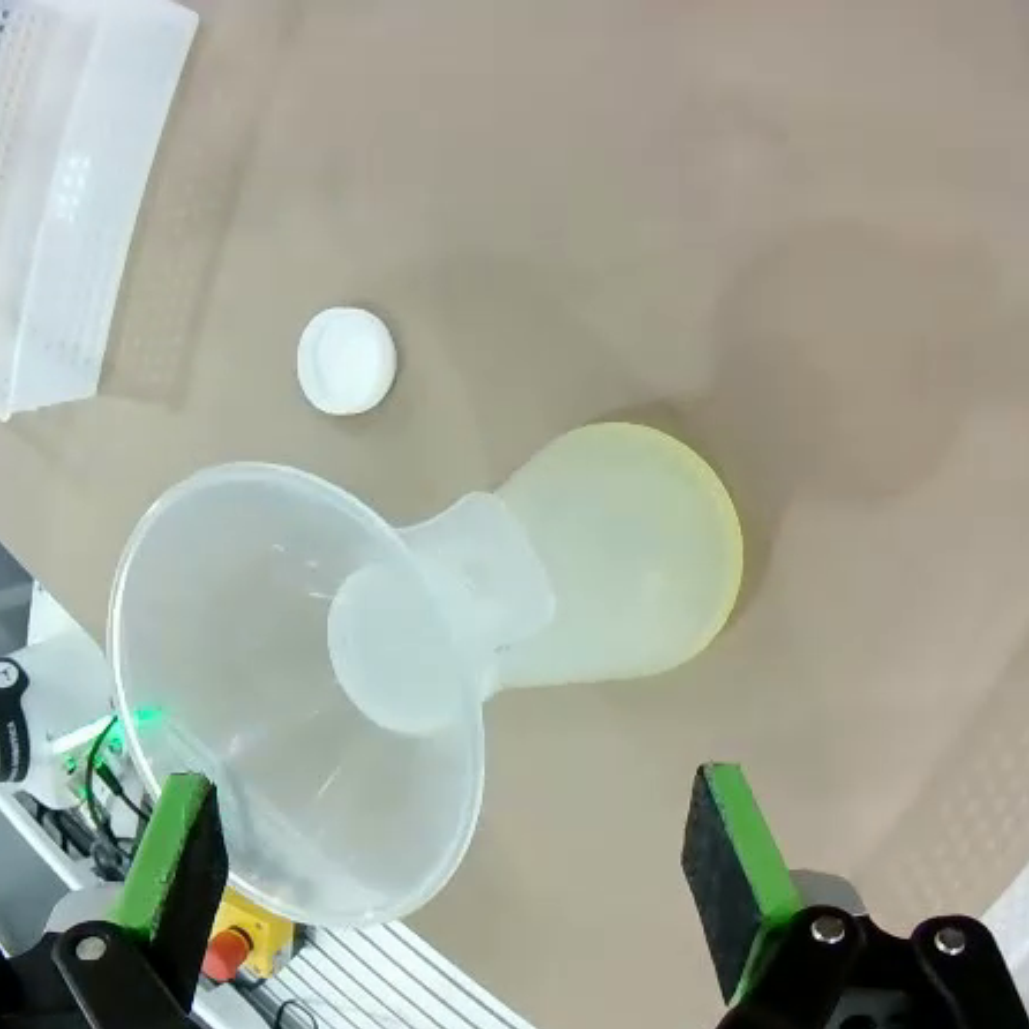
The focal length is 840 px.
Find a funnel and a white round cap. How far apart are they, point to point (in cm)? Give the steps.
Funnel: pixel (314, 651), depth: about 21.9 cm
White round cap: pixel (344, 351), depth: about 40.2 cm
Gap across the image: about 12.9 cm
Depth gap = 40.2 - 21.9 = 18.3 cm
Straight-line distance = sqrt(gap across the image^2 + depth gap^2) = sqrt(12.9^2 + 18.3^2) = 22.4 cm
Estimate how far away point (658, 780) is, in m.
0.36
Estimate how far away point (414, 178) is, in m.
0.37
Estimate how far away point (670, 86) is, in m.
0.30
